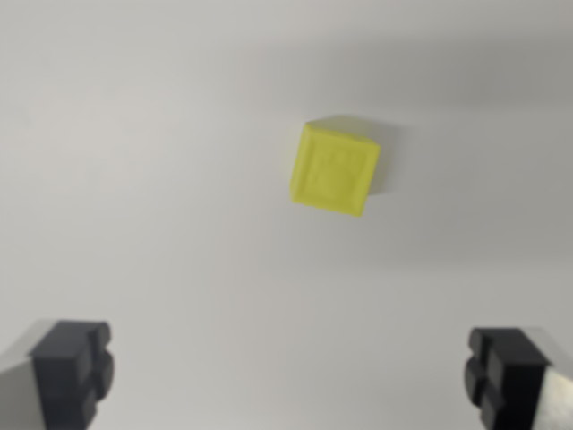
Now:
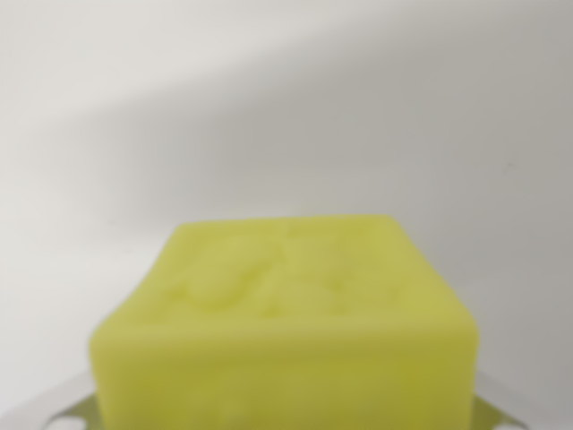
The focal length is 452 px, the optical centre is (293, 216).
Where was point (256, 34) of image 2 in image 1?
[341, 68]
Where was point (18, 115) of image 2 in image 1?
[240, 72]
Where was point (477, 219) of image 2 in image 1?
[404, 163]
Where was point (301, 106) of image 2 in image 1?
[349, 99]
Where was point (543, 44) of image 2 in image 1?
[442, 101]
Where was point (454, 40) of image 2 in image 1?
[411, 91]
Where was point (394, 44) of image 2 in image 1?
[390, 86]
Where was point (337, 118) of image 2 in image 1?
[361, 108]
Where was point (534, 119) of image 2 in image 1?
[433, 128]
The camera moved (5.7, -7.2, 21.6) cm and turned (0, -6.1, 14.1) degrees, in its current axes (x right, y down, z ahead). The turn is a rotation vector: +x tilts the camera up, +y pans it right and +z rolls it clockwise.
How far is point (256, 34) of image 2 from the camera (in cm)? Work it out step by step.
Match in image 1: (341, 68)
Lens distortion: small
With the camera's turn undone = (341, 68) rotated by (0, 6.1, -14.1) degrees = (352, 53)
Shift in x = 352 − 256 = 96 px
Pixels from centre = 352 − 293 = 59 px
Depth = (focal length × move right − pixels from centre × move ahead) / shift = (452 × 5.7 − 59 × 21.6) / 96 = (2576.4 − 1274.4) / 96 = 1302 / 96 = 13.6 cm
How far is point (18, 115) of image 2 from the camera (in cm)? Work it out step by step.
Match in image 1: (240, 72)
Lens distortion: small
With the camera's turn undone = (240, 72) rotated by (0, 6.1, -14.1) degrees = (255, 85)
Shift in x = 255 − 18 = 237 px
Pixels from centre = 255 − 293 = -38 px
Depth = (focal length × move right − pixels from centre × move ahead) / shift = (452 × 5.7 − (-38) × 21.6) / 237 = (2576.4 − (-820.8)) / 237 = 3397.2 / 237 = 14.3 cm
